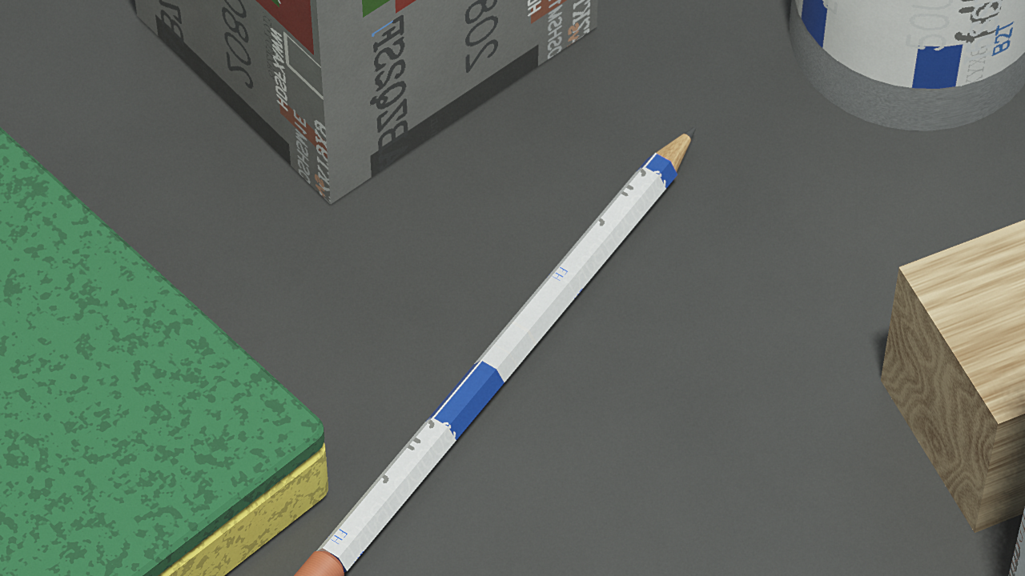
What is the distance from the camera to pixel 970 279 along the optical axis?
682 millimetres

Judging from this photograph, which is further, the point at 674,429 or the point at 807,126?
the point at 807,126

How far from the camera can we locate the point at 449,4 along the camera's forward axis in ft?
2.369

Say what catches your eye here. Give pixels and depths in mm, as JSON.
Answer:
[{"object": "pencil", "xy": [496, 364], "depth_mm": 711}]

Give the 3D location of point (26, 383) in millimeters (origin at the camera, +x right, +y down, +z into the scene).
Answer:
(-98, 19, 686)

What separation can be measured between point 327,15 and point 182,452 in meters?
0.093

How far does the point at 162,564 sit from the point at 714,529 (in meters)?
0.114

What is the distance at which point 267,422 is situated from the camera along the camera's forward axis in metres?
0.681

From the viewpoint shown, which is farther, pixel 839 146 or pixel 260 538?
pixel 839 146

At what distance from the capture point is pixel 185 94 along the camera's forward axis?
76.1cm

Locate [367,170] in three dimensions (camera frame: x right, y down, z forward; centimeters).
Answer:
(-3.2, -2.6, 74.3)

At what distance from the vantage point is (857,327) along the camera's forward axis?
2.379 feet

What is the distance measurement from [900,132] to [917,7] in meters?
0.042

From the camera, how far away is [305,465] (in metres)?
0.684

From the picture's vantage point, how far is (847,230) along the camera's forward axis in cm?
74.0

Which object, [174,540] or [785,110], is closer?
[174,540]

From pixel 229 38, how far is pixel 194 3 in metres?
0.012

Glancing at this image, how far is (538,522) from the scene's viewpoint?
0.697 m
